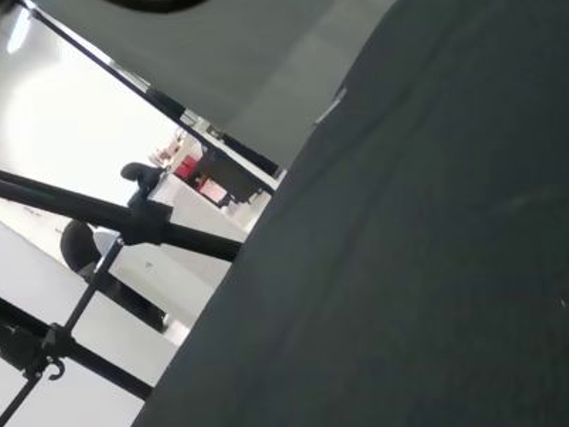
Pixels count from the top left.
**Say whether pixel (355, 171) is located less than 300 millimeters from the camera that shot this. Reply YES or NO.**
NO

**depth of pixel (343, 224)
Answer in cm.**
I'd say 44.7 centimeters.

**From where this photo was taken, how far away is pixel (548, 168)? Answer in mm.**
Its depth is about 264 millimeters.

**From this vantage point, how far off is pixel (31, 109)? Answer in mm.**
The depth is 6461 millimeters.

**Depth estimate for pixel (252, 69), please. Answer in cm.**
219.7 centimeters, roughly.

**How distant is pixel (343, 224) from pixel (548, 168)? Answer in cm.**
19.0 centimeters

